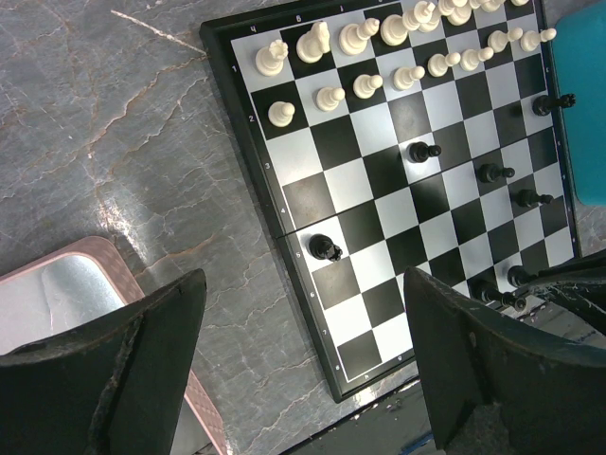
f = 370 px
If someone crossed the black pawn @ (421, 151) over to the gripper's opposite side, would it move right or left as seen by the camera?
Left
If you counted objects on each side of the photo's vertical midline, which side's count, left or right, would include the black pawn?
Right
